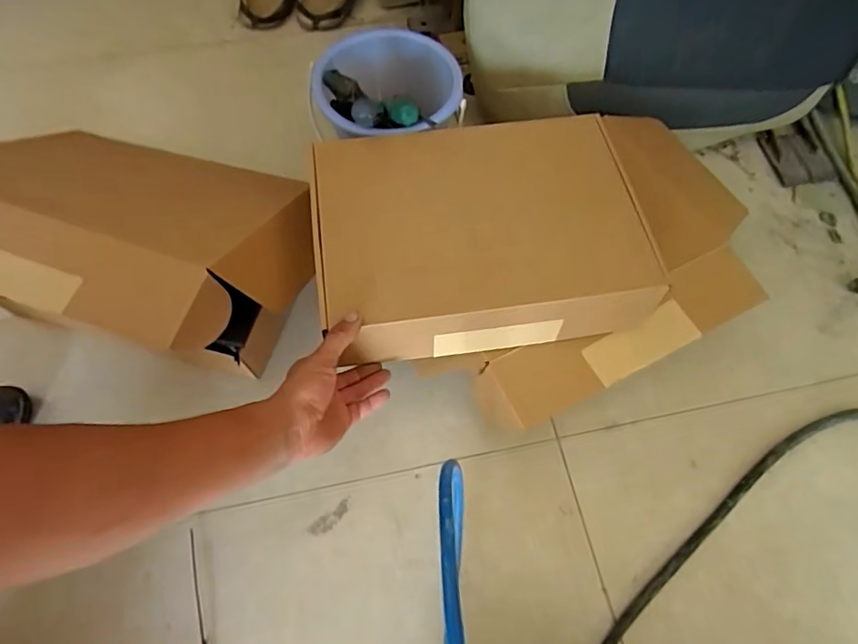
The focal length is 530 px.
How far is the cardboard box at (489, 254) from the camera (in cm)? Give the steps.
Edge pixels: (315, 270), (650, 235)
True span ≈ 38.8 cm
Span in the image = √((650 − 315)² + (270 − 235)²) = 337 px
Distance from the camera = focal length × true span ÷ span in the image = 530 × 38.8 ÷ 337 = 61.0 cm
